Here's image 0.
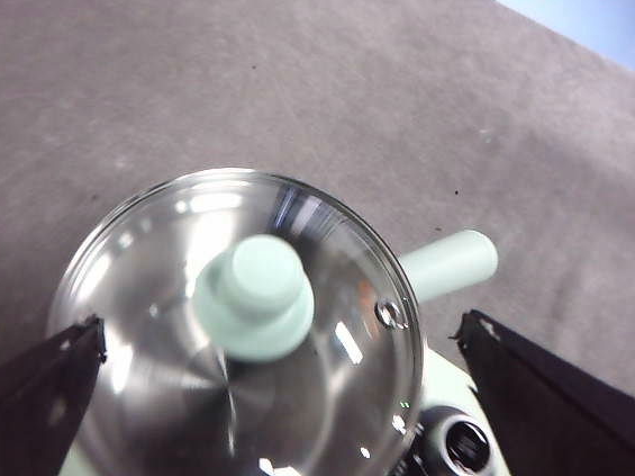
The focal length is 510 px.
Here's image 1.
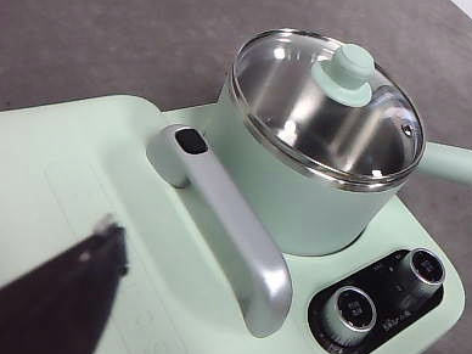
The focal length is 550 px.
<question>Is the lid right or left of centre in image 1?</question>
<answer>right</answer>
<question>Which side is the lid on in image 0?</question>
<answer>left</answer>
